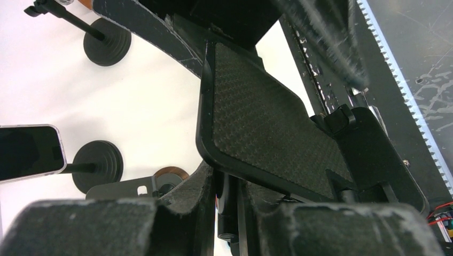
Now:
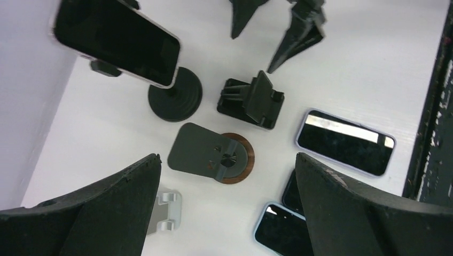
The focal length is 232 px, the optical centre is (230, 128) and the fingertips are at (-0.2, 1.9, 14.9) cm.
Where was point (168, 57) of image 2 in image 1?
[46, 145]
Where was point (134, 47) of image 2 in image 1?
out of view
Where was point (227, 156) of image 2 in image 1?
[157, 192]
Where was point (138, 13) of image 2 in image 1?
out of view
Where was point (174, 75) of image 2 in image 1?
[65, 156]
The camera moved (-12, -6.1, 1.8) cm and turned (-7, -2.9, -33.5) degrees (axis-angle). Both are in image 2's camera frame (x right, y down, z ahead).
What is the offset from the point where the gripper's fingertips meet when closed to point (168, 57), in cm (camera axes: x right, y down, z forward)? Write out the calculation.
Match in image 1: (46, 145)
Lens distortion: small
Without the rotation = (46, 145) rotated by (7, 2.9, 33.5) degrees = (88, 18)
Parallax in x = 88 − 168 = -80 px
Pixels from centre = 88 − 230 = -142 px
Depth = (focal length × move right − pixels from centre × move ahead) ÷ parallax = (232 × (-12) − (-142) × 1.8) ÷ (-80) = (-2784 − (-255.6)) ÷ (-80) = -2528.4 ÷ (-80) = 31.6 cm
Right of the camera ≈ -8.4 cm
Down from the camera ≈ -9.8 cm
Offset = (right, down, depth) − fingertips = (-8.4, -9.8, 31.6) − (-0.2, 1.9, 14.9) = (-8.2, -11.7, 16.7) cm
Between the fingers? no
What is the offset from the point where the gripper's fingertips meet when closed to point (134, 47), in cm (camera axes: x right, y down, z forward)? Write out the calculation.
Match in image 1: out of view, so can't triangulate
Depth by eye ≈ 27.2 cm
Right of the camera = (x − centre x) × depth ÷ focal length = (134 − 230) × 27.2 ÷ 232 = -11.3 cm
Down from the camera = (y − centre y) × depth ÷ focal length = (47 − 128) × 27.2 ÷ 232 = -9.5 cm
Offset = (right, down, depth) − fingertips = (-11.3, -9.5, 27.2) − (-0.2, 1.9, 14.9) = (-11.1, -11.4, 12.3) cm
Between the fingers? no
